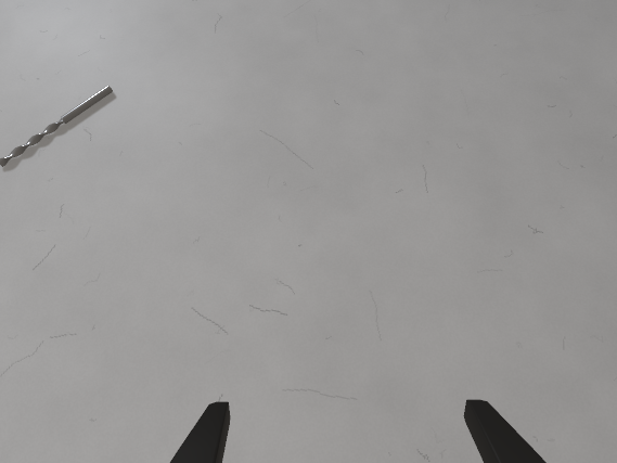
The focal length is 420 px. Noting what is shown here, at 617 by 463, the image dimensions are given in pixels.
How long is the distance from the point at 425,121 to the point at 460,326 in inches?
3.82

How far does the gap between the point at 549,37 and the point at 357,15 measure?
0.101m

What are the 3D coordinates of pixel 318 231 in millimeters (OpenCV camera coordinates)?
(4, 0, 180)

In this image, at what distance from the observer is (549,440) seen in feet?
0.489

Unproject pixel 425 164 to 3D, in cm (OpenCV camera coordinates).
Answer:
(5.3, -3.1, 19.3)

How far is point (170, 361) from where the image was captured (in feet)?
0.520

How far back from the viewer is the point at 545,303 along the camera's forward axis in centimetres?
16.8

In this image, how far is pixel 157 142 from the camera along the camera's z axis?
19.8 cm

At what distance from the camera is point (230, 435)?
14.9 centimetres

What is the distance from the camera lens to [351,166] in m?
0.193

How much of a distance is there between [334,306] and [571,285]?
0.095 metres

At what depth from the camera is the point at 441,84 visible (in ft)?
0.694

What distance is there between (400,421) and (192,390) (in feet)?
0.250

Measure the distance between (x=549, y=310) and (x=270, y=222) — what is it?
0.116 meters

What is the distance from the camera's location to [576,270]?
173mm

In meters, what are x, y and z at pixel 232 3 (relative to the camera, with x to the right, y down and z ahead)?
(-0.043, -0.128, 0.234)

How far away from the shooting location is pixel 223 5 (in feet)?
0.767
